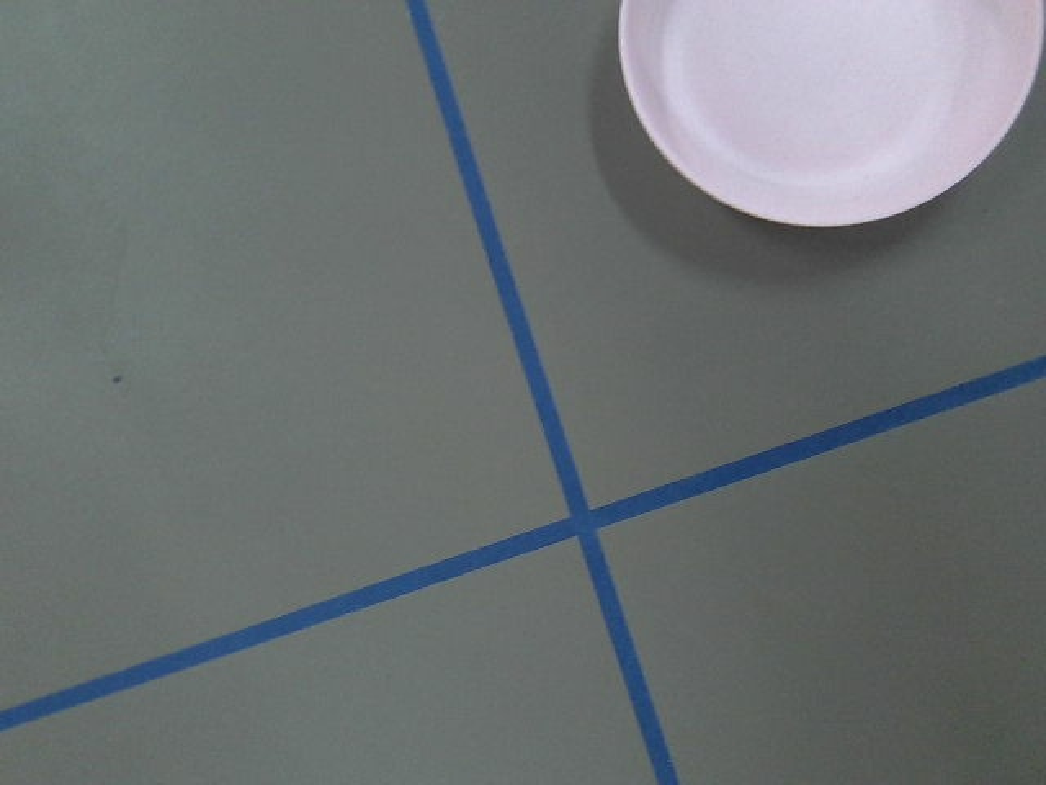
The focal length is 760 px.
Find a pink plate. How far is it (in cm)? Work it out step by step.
Pixel: (814, 113)
Edge pixels: (638, 112), (1019, 112)
Size in the image = 1019 - 638 = 381 px
True size ≈ 17.9 cm
Distance = focal length × true size / size in the image = 760 × 17.9 / 381 = 35.7 cm
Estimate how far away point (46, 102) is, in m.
0.434
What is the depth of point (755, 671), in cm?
37.6
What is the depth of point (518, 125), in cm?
40.6
